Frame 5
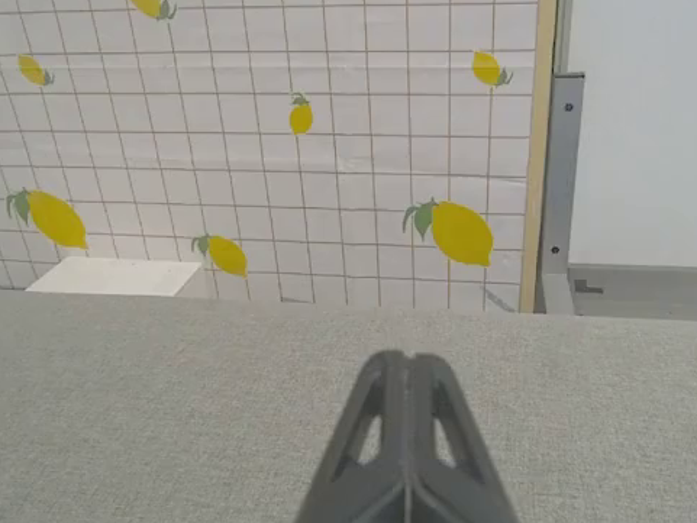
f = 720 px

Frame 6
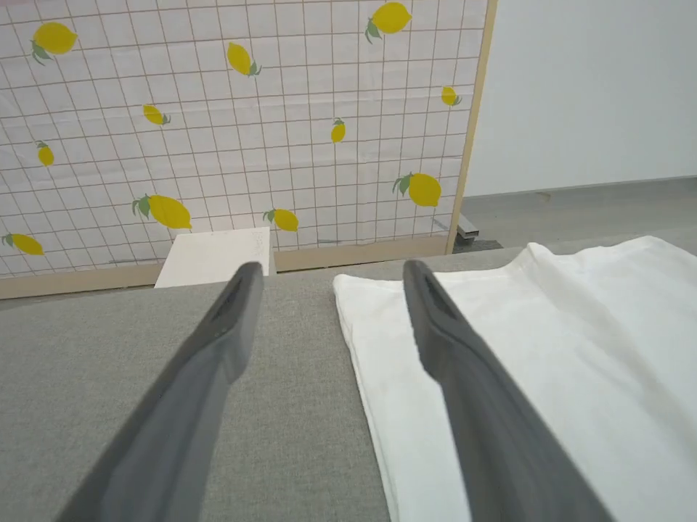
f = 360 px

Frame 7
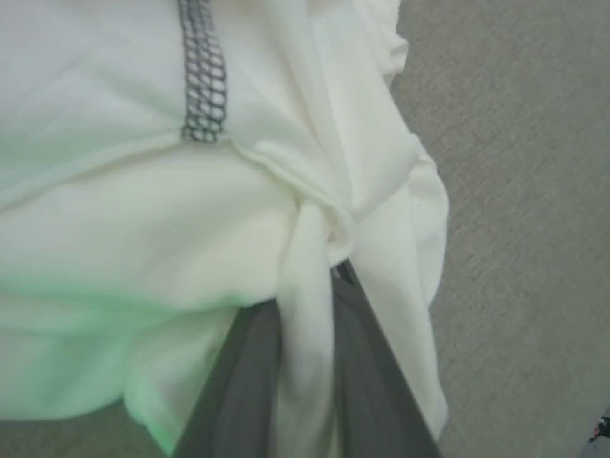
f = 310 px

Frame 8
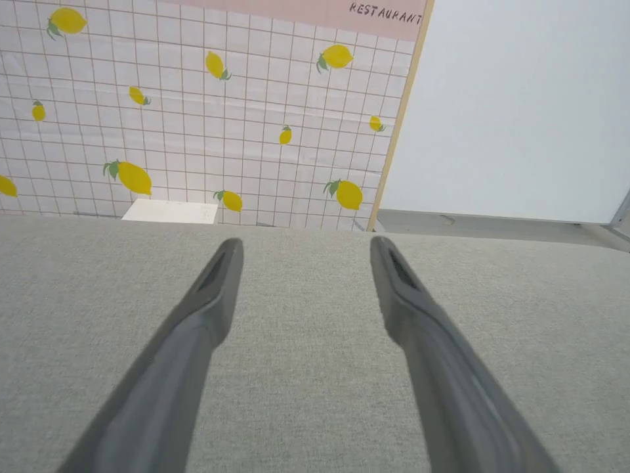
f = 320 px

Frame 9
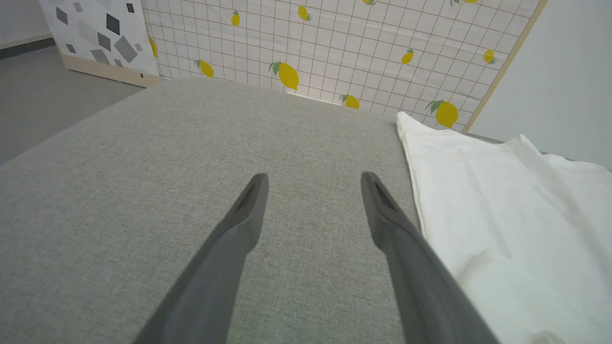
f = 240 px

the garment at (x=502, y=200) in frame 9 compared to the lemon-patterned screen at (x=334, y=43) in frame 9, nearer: The garment
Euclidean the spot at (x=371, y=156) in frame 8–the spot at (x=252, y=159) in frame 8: 32.8 cm
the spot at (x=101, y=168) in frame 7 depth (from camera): 7.7 cm
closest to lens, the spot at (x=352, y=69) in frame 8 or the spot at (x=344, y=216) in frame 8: The spot at (x=352, y=69) in frame 8
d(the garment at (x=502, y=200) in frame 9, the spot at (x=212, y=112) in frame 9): 35.9 cm
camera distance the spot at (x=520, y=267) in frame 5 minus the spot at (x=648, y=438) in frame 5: 62.5 cm
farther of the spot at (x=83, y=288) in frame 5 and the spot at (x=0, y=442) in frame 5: The spot at (x=83, y=288) in frame 5
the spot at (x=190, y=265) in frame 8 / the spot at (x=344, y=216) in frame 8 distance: 70.8 cm
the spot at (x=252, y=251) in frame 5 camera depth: 102.6 cm
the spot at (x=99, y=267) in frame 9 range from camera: 14.7 cm
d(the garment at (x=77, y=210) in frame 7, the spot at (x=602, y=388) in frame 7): 22.6 cm
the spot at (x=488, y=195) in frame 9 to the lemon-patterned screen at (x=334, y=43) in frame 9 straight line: 69.7 cm
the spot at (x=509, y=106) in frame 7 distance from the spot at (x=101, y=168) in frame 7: 17.4 cm
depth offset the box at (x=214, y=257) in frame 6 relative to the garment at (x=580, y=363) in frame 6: 48.6 cm
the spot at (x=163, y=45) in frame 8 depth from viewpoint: 67.3 cm
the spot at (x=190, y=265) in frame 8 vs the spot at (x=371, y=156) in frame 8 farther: The spot at (x=371, y=156) in frame 8
